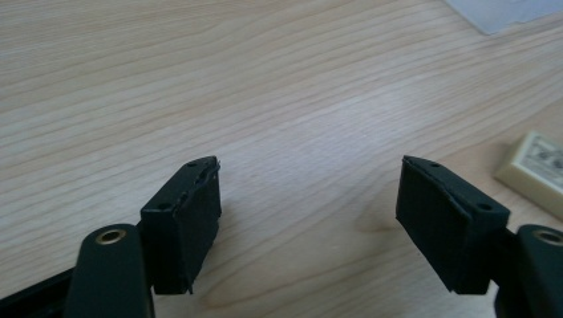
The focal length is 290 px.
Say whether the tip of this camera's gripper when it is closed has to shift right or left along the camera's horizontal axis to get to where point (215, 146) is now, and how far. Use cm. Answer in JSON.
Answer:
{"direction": "left", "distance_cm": 3.8}

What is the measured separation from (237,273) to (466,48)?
16.9 centimetres

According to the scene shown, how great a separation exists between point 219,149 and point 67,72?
0.294 feet

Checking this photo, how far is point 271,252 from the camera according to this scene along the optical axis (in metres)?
0.104

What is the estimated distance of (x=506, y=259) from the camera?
0.061 meters

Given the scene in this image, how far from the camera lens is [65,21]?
6.21 inches

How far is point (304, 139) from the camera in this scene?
0.127 metres

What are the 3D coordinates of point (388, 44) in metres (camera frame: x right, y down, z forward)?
(0.059, -0.064, 0.159)

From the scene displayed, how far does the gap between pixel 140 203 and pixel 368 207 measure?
0.089 m

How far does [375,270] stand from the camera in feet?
0.338

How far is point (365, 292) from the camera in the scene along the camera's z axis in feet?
0.327

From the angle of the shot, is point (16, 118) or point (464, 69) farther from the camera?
point (464, 69)

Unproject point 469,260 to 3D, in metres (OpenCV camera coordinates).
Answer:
(0.043, 0.023, 0.066)

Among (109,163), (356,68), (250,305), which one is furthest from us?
(356,68)

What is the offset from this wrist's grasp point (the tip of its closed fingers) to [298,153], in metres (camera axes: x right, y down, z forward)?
(-0.003, -0.010, 0.010)

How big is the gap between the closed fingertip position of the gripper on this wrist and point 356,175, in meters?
0.022

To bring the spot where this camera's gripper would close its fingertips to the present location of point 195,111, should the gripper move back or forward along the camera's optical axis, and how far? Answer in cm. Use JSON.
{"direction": "forward", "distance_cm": 1.9}

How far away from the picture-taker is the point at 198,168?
3.29 inches

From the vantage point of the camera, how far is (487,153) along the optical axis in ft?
0.420

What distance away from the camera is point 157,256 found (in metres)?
0.067

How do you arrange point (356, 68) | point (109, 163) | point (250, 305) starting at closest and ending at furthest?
point (250, 305), point (109, 163), point (356, 68)

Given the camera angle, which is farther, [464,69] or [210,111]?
[464,69]

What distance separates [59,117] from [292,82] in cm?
10.8

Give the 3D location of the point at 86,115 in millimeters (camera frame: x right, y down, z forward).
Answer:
(-88, -20, 129)

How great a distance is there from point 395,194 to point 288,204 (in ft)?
0.143

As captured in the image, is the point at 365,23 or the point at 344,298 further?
the point at 365,23

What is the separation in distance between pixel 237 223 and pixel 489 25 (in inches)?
7.10
